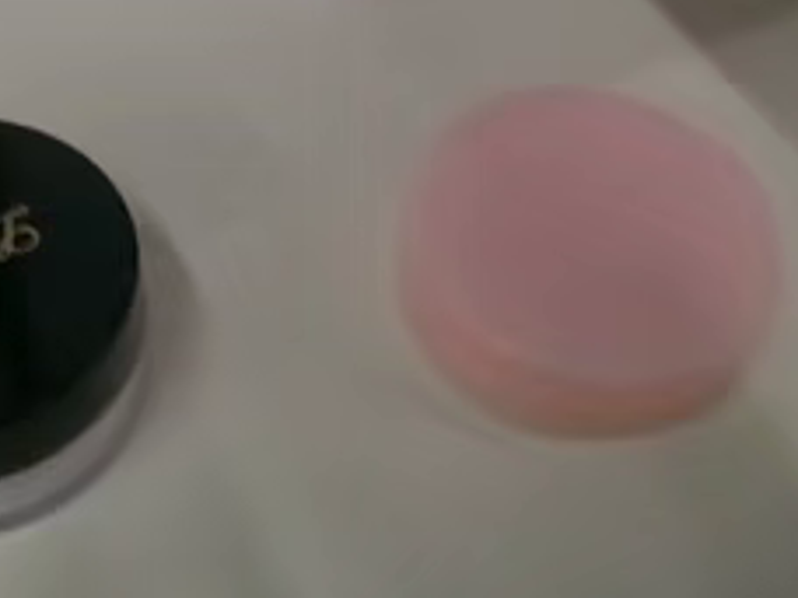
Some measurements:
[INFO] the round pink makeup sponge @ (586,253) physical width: 0.06 m.
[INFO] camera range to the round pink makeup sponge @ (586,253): 0.21 m.
